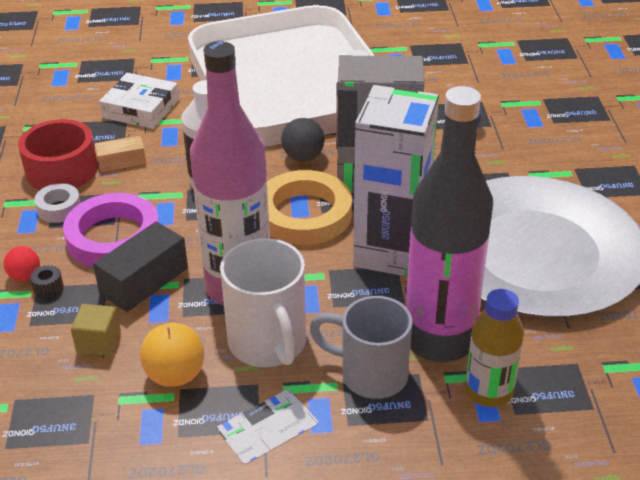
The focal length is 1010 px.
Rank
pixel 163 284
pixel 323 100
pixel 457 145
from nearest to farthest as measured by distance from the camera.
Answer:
pixel 457 145, pixel 163 284, pixel 323 100

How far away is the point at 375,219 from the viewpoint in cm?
110.9

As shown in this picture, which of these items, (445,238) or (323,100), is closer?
(445,238)

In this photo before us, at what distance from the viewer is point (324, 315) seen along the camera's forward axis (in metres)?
1.010

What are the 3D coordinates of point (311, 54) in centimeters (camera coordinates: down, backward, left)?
(-27.9, -152.1, 1.3)

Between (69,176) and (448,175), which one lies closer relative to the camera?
(448,175)

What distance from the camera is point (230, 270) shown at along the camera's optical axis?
40.95 inches

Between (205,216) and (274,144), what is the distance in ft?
1.072

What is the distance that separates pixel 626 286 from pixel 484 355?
0.794 feet

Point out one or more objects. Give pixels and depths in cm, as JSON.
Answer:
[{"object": "gear", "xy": [47, 281], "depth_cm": 111.9}, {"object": "bottle", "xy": [495, 350], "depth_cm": 95.2}]

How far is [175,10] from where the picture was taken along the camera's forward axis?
163.6 cm

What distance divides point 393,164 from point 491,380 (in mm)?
244

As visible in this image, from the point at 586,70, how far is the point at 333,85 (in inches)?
14.72

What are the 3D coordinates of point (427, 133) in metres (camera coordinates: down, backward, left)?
(-0.109, -1.039, -0.110)

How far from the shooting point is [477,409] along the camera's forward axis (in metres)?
1.003

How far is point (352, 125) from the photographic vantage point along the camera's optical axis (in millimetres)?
1201

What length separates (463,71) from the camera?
4.875 ft

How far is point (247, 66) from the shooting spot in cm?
149.6
